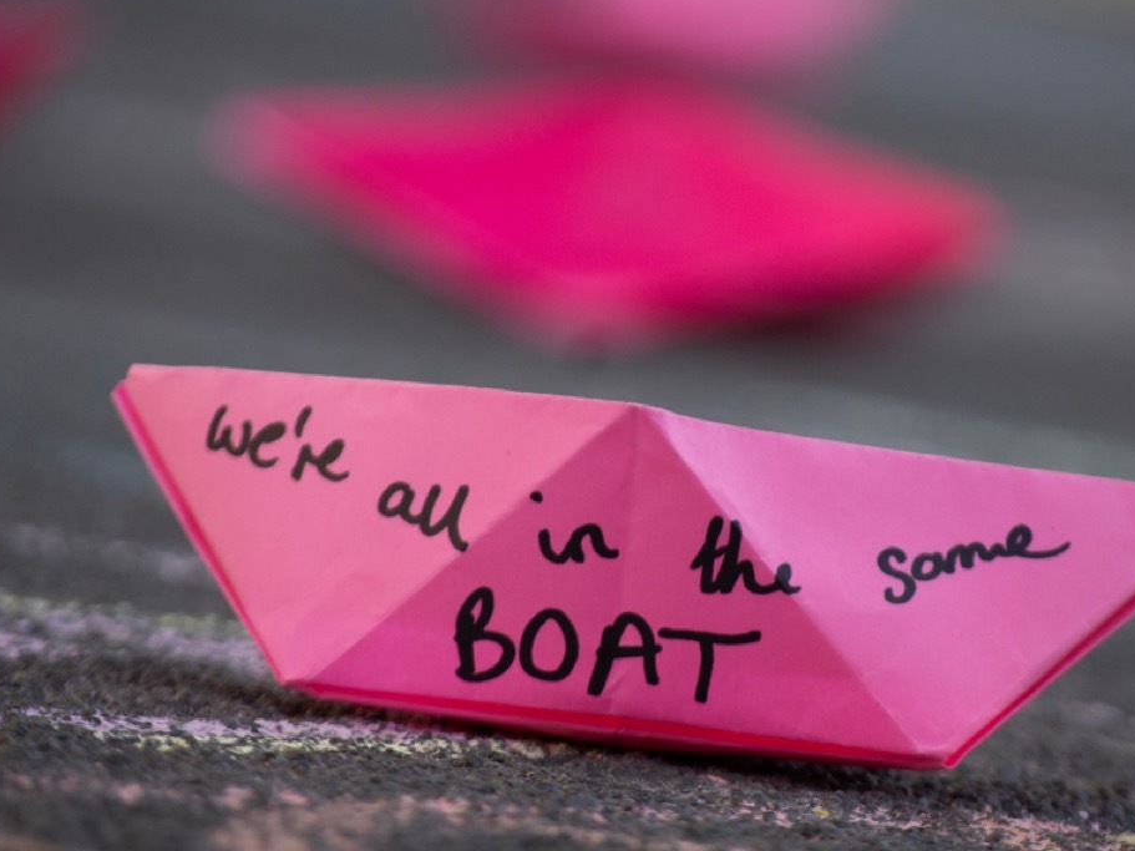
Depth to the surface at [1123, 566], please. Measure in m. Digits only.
0.401

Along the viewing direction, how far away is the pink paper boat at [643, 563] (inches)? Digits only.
15.5

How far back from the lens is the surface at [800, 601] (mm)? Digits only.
393

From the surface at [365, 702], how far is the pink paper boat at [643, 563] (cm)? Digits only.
5.8

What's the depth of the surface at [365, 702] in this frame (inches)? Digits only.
16.2

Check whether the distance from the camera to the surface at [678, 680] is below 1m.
Yes

